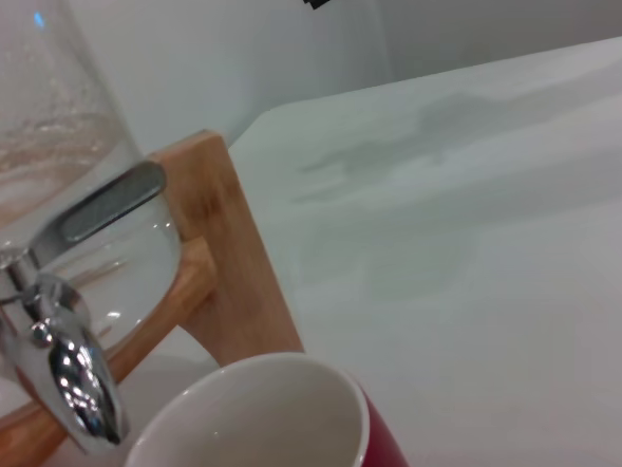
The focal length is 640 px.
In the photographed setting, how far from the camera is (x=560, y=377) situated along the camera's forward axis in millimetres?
293

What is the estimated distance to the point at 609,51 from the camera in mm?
599

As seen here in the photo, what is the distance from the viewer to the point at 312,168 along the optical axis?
0.582m

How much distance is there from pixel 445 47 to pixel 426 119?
0.584 metres

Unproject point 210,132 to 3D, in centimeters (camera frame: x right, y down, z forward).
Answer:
(-4.3, -4.4, 27.7)

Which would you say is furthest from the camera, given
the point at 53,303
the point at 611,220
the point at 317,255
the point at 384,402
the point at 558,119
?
the point at 558,119

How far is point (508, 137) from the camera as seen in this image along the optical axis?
1.689 ft

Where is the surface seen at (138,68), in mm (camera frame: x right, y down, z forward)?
(-163, -157, 609)

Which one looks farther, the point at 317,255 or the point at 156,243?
the point at 317,255

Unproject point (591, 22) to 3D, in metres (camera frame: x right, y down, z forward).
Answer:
(0.432, -0.325, 1.010)

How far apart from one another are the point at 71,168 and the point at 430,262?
0.244 meters

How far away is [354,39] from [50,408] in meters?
0.973

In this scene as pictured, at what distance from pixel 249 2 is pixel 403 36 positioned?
0.439 meters

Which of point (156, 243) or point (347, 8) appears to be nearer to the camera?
point (156, 243)

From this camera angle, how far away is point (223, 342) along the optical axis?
310 mm

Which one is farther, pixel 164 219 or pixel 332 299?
pixel 332 299

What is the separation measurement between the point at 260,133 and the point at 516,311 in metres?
0.436

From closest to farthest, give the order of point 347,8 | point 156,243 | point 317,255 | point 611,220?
point 156,243, point 611,220, point 317,255, point 347,8

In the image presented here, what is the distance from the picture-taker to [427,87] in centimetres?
66.9

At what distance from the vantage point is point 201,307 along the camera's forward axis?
0.296 m

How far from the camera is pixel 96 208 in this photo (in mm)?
174

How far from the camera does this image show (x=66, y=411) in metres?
0.166

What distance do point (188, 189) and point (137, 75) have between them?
14.72 inches
